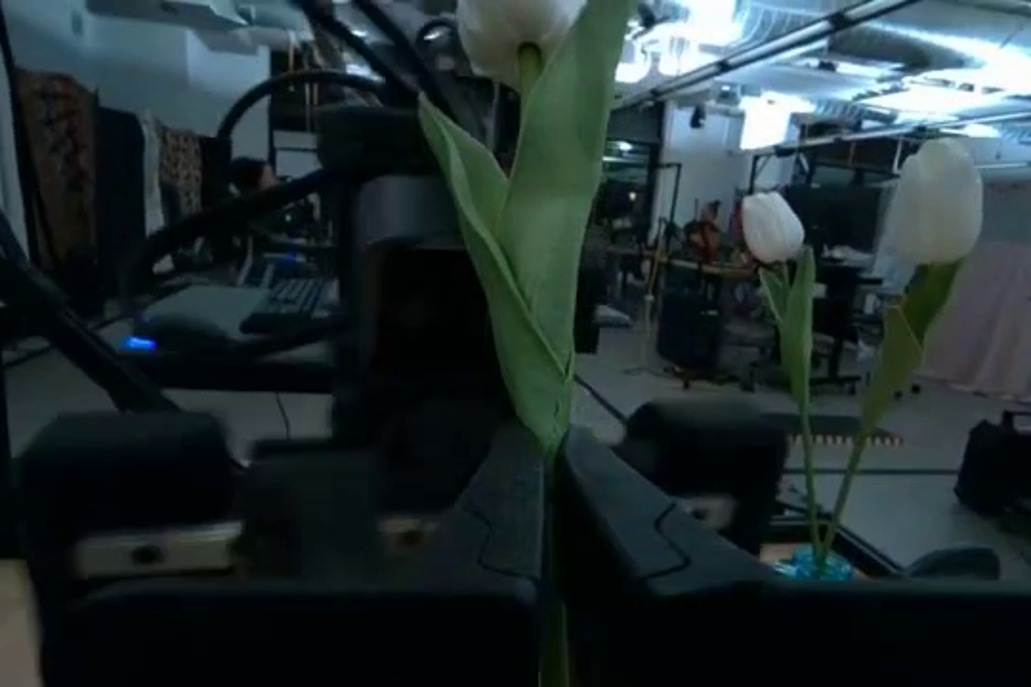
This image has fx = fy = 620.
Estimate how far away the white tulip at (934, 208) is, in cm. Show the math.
Physical size ≈ 4.6 cm
Edges: (934, 140), (934, 262)
Size in the image = 262 − 140 = 122 px
Depth = focal length × physical size ÷ size in the image = 620 × 4.6 ÷ 122 = 23.4 cm
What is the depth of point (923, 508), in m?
2.641
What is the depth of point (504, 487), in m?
0.079
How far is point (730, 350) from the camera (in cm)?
476.9
